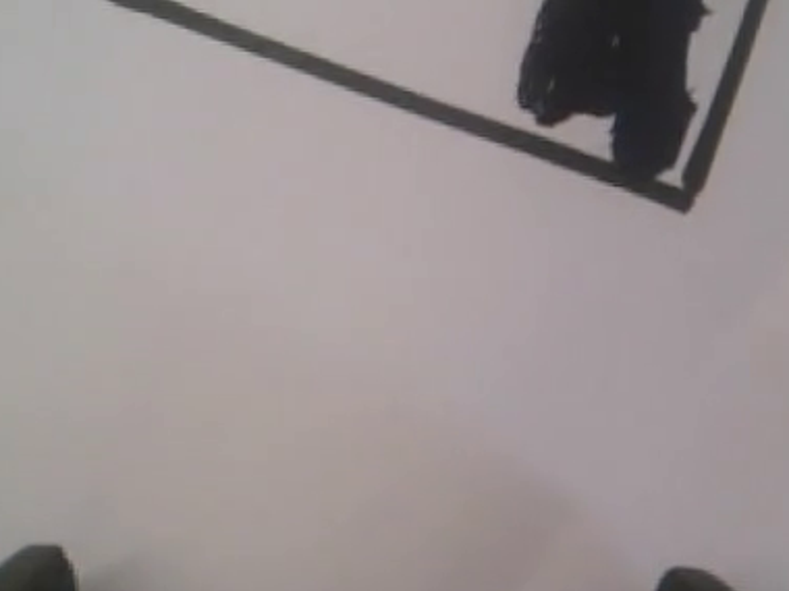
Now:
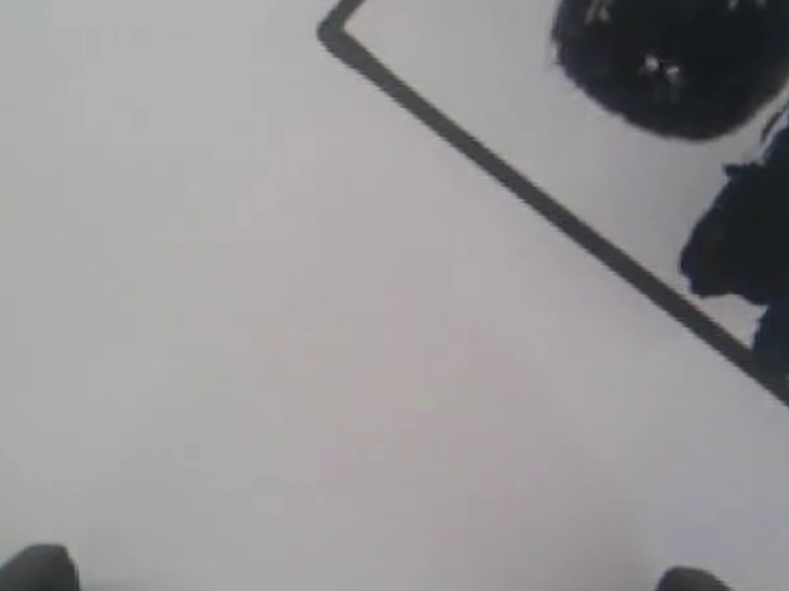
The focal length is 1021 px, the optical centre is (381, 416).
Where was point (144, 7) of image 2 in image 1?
out of view
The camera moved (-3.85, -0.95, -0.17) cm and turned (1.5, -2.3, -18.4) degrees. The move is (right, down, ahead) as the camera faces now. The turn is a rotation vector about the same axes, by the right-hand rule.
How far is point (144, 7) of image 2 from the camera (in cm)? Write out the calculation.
Match in image 1: out of view, so can't triangulate
Estimated depth ≈ 14.2 cm
